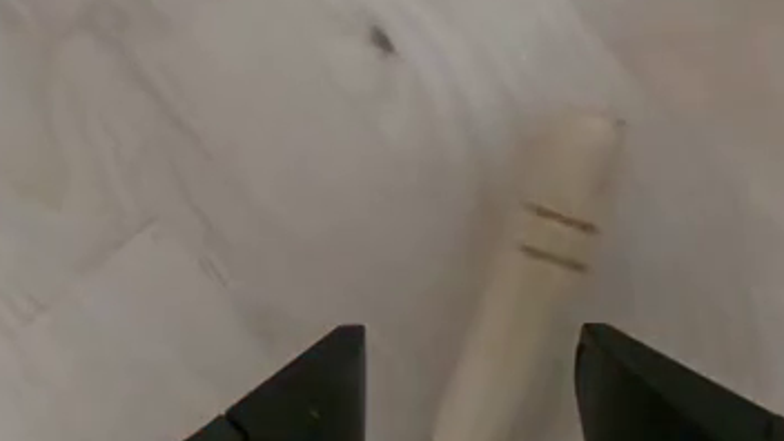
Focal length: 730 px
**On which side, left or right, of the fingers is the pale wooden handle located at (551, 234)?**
right

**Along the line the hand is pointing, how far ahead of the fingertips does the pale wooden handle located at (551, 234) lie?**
0.038 metres

